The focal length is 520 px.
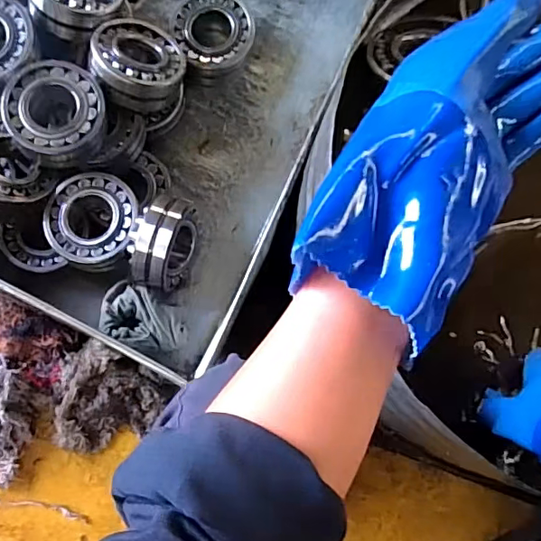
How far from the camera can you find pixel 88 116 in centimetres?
58.0

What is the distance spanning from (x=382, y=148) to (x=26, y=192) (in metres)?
0.462

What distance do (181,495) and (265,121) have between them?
0.593 meters

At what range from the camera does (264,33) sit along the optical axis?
75.0 centimetres

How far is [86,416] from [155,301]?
235 millimetres

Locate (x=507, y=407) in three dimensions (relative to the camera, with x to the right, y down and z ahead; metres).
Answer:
(0.202, 0.120, 0.474)

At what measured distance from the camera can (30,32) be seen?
58.8cm

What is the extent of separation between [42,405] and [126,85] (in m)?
0.456

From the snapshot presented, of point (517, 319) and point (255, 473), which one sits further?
point (517, 319)

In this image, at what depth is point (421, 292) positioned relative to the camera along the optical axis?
26.6 cm

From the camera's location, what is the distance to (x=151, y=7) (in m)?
0.741

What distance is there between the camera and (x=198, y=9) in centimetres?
70.4

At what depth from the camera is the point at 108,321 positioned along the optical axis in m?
0.607

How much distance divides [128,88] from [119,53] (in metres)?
0.038

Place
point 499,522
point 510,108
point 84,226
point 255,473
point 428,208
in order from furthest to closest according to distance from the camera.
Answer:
point 499,522, point 84,226, point 510,108, point 428,208, point 255,473

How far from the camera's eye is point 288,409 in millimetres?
261

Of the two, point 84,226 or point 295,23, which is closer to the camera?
point 84,226

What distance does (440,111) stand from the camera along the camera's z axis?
0.923 ft

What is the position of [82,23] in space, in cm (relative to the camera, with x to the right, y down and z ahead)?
(-22.8, -29.6, 62.5)

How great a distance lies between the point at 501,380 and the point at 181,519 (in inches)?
15.03

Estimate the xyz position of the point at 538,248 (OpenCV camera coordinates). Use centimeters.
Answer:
(25.4, -1.9, 54.1)

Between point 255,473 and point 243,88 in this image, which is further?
point 243,88

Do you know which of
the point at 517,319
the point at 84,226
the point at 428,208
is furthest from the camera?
the point at 84,226
